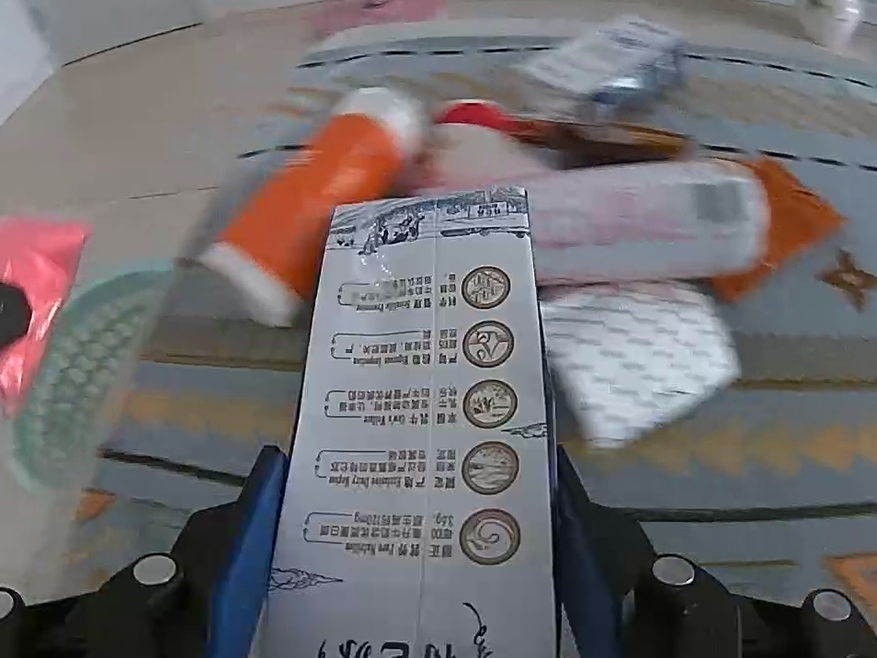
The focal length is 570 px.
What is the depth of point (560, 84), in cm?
30.5
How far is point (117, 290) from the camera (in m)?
0.557
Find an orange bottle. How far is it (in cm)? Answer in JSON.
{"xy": [318, 196], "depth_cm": 25.0}
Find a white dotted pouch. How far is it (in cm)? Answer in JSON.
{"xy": [639, 362], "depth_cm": 20.8}
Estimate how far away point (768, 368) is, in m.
0.222
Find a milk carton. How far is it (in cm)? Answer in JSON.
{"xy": [427, 463], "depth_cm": 10.9}
